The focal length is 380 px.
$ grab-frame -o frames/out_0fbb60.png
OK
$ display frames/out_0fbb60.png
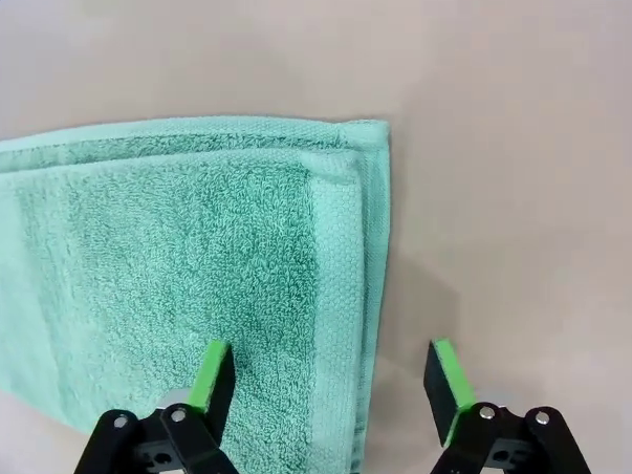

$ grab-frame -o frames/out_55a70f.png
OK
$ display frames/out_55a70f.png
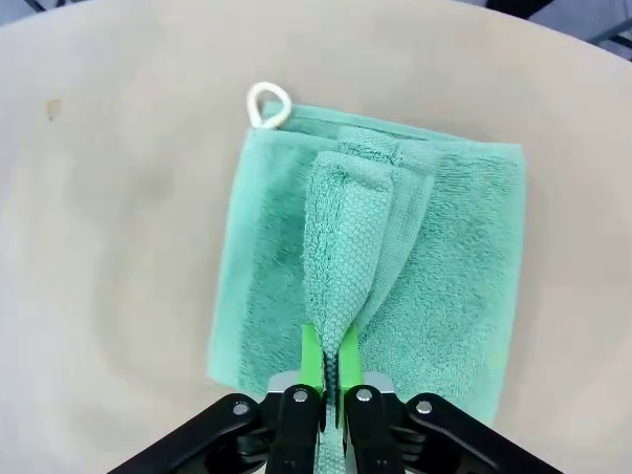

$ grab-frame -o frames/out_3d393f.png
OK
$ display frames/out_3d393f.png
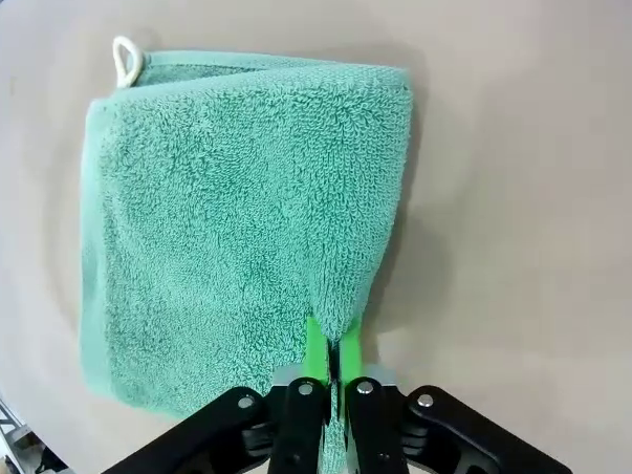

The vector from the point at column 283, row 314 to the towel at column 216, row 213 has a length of 4.9 cm.
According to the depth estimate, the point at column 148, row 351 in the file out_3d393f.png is 17.7 cm from the camera.
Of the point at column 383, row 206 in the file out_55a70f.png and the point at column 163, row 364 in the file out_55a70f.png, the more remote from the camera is the point at column 163, row 364 in the file out_55a70f.png.
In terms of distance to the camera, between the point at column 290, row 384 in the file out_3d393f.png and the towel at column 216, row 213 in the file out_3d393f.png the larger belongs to the towel at column 216, row 213 in the file out_3d393f.png.
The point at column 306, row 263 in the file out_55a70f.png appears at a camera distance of 13.9 cm.
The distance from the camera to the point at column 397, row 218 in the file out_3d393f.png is 14.8 cm.
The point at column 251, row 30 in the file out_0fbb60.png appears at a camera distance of 13.0 cm.
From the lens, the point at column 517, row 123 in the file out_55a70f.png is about 20.8 cm away.
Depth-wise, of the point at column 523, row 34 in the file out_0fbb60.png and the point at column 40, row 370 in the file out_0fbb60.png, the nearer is the point at column 523, row 34 in the file out_0fbb60.png.
